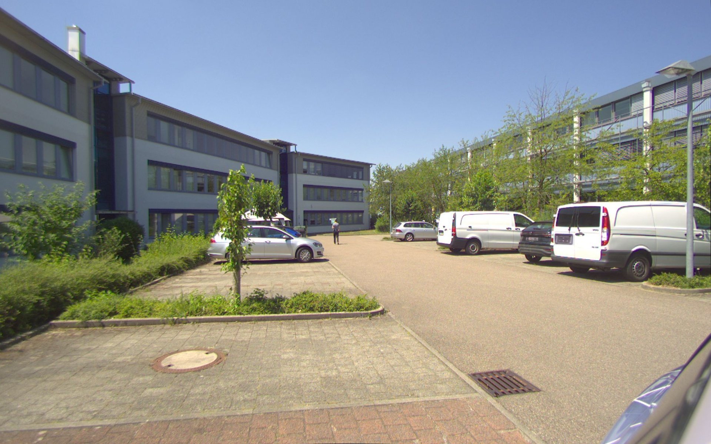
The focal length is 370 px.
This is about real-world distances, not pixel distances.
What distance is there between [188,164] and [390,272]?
22.9 metres

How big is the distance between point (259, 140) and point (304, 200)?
10503 millimetres

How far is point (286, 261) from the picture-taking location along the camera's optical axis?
48.5ft

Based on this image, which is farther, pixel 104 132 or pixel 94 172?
pixel 104 132

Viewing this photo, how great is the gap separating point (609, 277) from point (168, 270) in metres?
11.9

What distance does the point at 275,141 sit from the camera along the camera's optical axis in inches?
1703

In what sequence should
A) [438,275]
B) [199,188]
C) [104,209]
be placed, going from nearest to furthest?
1. [438,275]
2. [104,209]
3. [199,188]

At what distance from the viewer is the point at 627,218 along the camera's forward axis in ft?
28.4

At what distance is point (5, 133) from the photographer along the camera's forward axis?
581 inches

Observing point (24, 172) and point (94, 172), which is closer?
point (24, 172)

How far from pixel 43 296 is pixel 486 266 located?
35.8 feet

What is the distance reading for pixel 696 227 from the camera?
9031 millimetres

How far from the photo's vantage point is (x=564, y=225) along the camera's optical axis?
9.82 meters

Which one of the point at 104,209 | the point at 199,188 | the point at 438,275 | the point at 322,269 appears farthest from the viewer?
the point at 199,188

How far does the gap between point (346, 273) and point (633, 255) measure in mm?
7204

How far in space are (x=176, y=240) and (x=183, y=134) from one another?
16.0 metres

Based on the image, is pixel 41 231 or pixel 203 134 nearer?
pixel 41 231

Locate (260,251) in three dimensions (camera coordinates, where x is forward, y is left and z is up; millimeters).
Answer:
(14123, 3448, -1259)

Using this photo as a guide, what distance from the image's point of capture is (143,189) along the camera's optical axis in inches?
962

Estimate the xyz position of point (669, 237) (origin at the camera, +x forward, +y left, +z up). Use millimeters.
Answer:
(8812, -7637, -460)

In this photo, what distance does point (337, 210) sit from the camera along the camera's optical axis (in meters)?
51.1

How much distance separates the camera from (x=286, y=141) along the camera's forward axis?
145 feet

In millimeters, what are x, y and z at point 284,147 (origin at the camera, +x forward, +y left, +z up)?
(42573, 7647, 7839)
